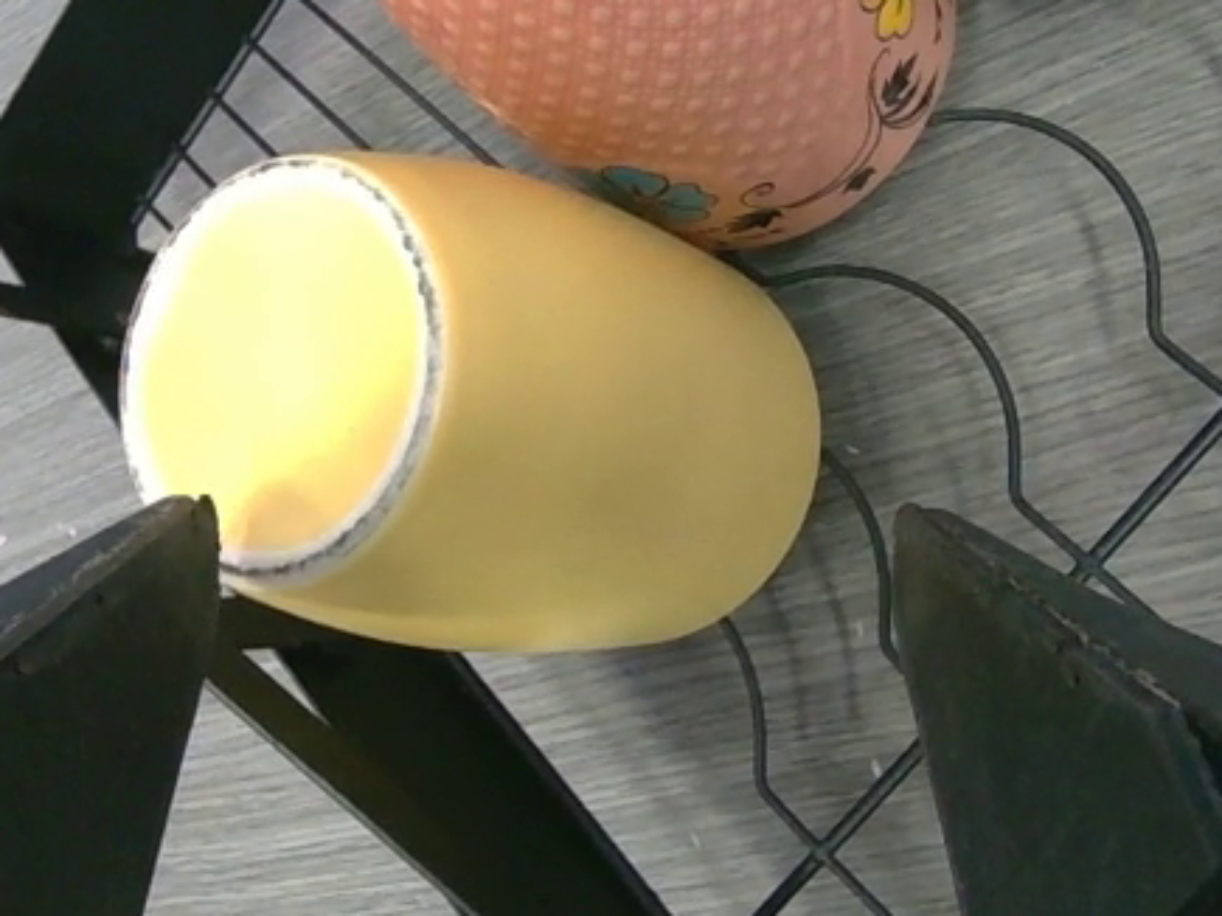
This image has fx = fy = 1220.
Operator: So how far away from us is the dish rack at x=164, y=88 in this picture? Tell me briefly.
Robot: About 0.314 meters.
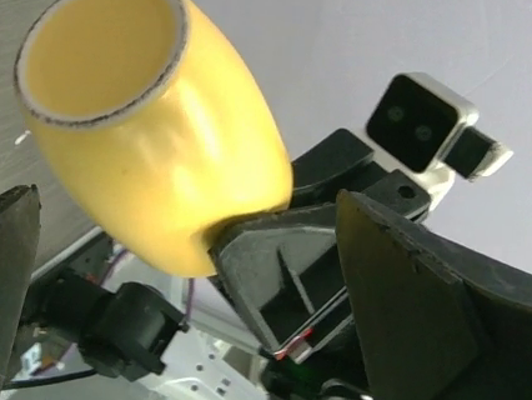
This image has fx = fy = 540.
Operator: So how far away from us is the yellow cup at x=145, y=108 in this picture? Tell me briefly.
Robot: About 0.144 meters.
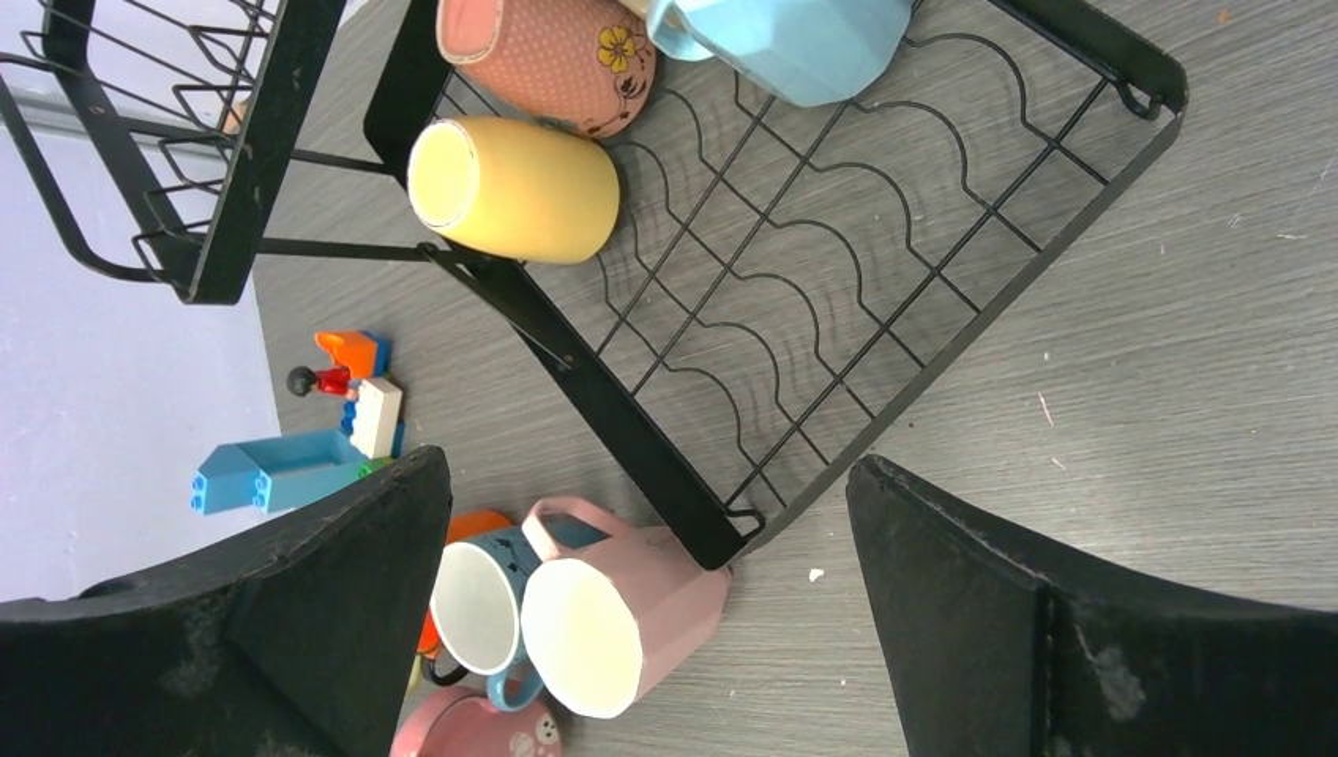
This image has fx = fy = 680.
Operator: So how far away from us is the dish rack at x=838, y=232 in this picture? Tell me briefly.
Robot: About 0.347 meters.
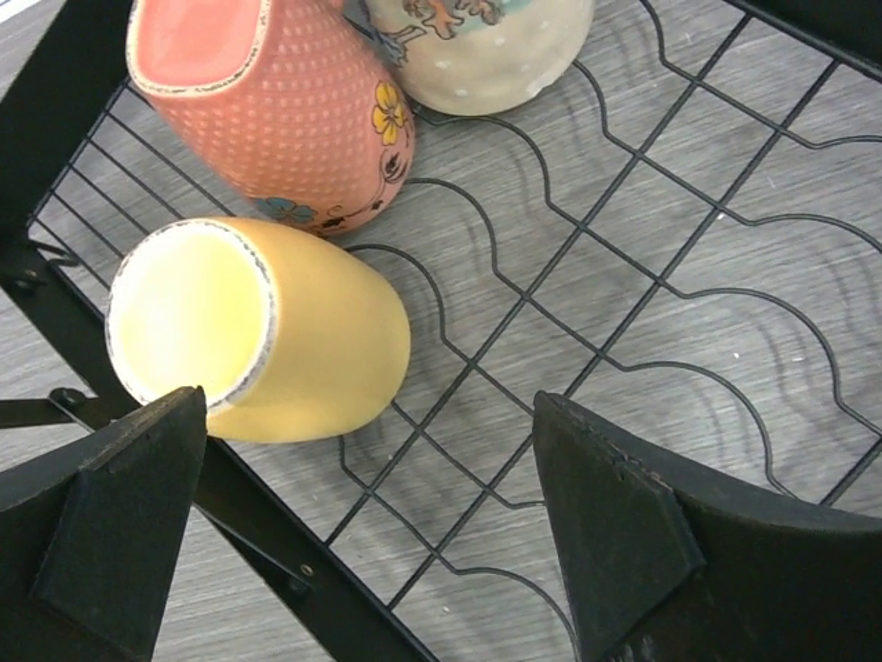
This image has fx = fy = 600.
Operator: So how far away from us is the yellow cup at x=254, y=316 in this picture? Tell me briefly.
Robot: About 0.167 meters.
